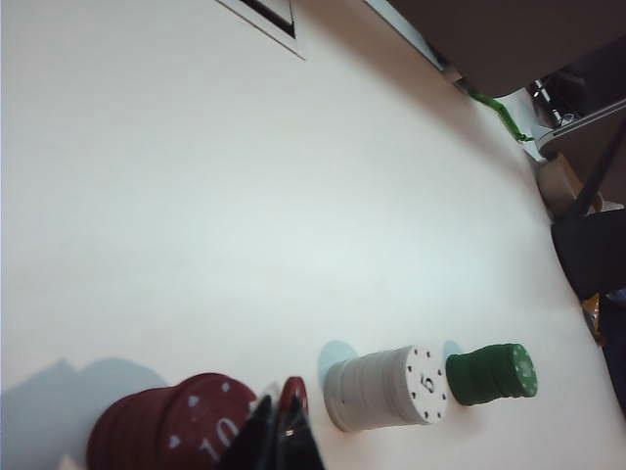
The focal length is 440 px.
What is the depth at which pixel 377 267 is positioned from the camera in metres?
0.33

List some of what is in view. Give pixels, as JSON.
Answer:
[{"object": "chip", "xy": [293, 392]}]

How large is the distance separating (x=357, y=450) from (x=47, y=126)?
0.22 m

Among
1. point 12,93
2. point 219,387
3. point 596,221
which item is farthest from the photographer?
point 596,221

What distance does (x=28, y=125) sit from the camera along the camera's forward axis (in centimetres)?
17.8

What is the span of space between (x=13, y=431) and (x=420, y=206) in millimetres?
354

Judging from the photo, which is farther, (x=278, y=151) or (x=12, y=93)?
(x=278, y=151)

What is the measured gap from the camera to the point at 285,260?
261 millimetres

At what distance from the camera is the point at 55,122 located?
0.613 feet

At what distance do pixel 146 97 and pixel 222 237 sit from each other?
0.08 meters

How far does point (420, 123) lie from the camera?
0.50m

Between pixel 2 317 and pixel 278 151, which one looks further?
pixel 278 151

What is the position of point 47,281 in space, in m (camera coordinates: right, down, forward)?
(-0.101, 0.017, 0.164)

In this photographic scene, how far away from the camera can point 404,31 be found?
22.02 inches

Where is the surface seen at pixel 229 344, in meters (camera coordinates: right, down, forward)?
(-0.044, 0.052, 0.213)

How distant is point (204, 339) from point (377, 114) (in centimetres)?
29.2

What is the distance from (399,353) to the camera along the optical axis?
0.751ft

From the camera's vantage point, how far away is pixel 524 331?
51.9cm
